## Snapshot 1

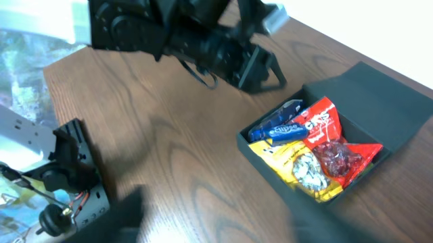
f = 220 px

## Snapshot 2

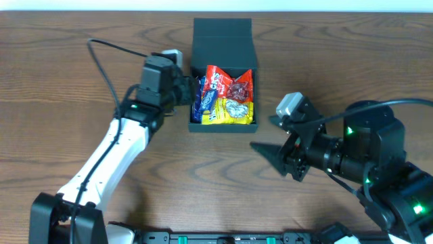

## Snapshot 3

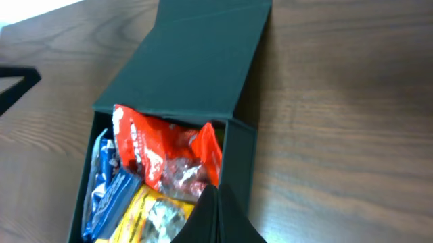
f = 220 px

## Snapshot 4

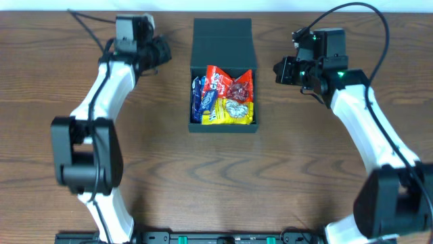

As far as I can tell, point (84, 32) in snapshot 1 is 21.5 cm from the camera.
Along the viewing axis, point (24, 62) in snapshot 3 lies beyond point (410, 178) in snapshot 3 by 40.8 cm.
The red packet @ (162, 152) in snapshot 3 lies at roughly 23.5 cm from the camera.
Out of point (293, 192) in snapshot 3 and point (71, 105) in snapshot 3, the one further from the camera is point (71, 105) in snapshot 3.
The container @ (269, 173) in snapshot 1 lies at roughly 40.5 cm from the camera.
